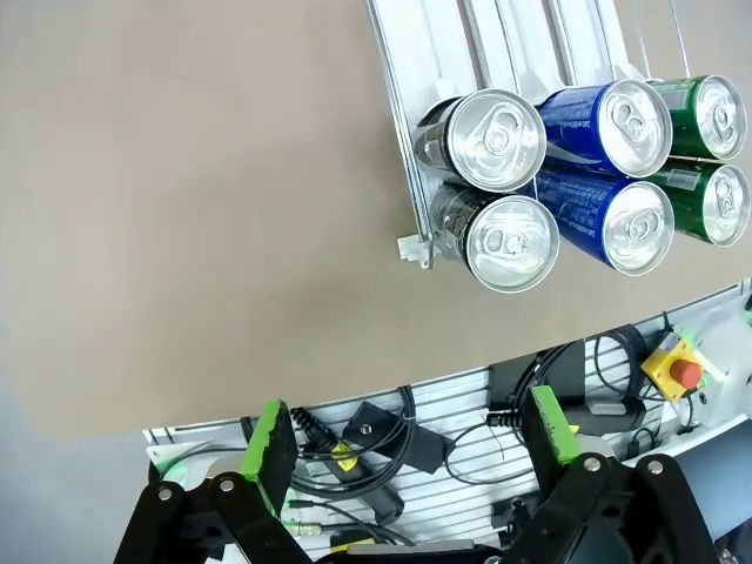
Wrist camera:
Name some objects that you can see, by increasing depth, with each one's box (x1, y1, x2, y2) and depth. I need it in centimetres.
1. green soda can: [651, 75, 747, 160], 17.5 cm
2. blue soda can: [538, 80, 673, 177], 17.8 cm
3. green soda can: [647, 159, 750, 247], 19.0 cm
4. blue soda can: [537, 169, 674, 276], 19.4 cm
5. white metal rack: [367, 0, 645, 269], 28.2 cm

